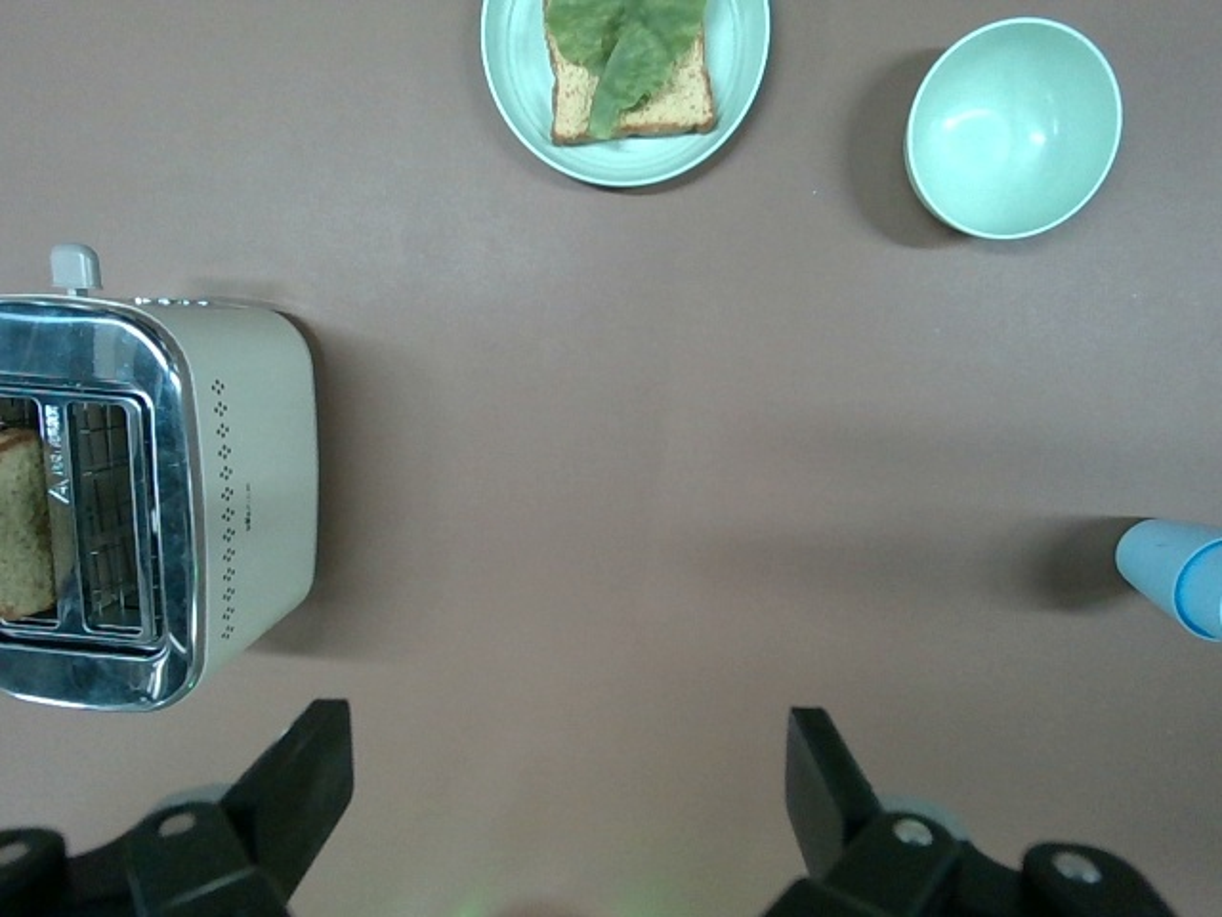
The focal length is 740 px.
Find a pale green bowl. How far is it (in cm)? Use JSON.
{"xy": [1012, 138], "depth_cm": 51.3}
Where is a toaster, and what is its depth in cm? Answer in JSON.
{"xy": [167, 409], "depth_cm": 41.9}
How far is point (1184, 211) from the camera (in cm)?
52.9
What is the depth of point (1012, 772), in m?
0.621
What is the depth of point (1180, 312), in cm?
54.3
